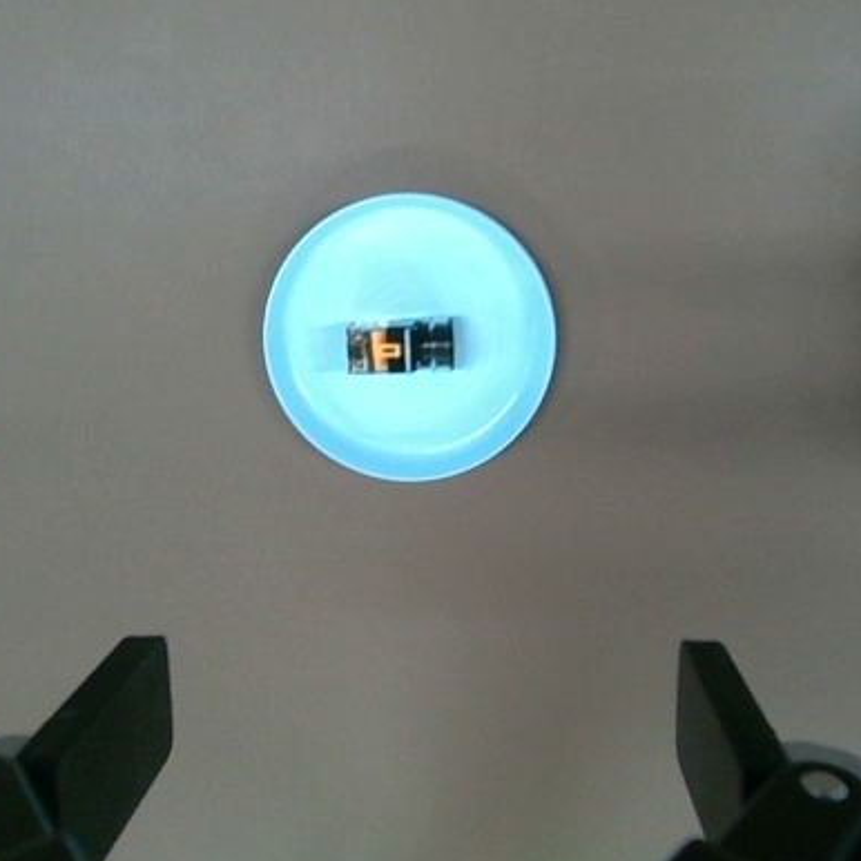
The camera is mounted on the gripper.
Along the approach direction, how far must the gripper still advance to reach the light blue plate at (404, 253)?
A: 0.18 meters B: 0.40 meters C: 0.08 meters
B: 0.40 meters
In the wrist camera's image, what's the vertical gap between the light blue plate and the gripper's pointing direction?
A: up 0.10 meters B: down 0.10 meters
A: up 0.10 meters
I need to line up with the light blue plate. How far sideways?
A: left 0.04 meters B: right 0.04 meters
A: left 0.04 meters
